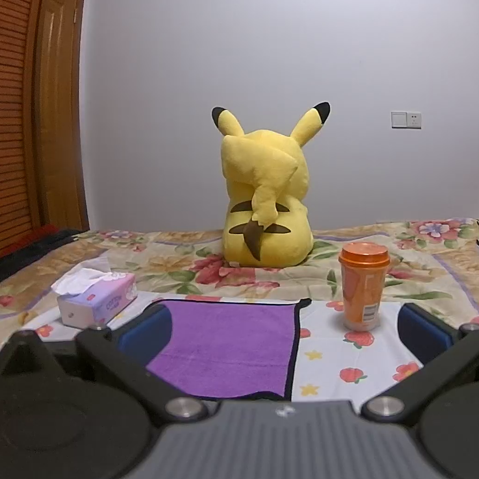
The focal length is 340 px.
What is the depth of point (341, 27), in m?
1.630
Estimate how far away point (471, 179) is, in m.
1.757
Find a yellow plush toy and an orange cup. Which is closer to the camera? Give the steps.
Yellow plush toy: pixel (265, 172), depth ≈ 80.6 cm
Orange cup: pixel (366, 261), depth ≈ 50.2 cm
Depths: 50.2 < 80.6
Closer: orange cup
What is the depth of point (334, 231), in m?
1.127
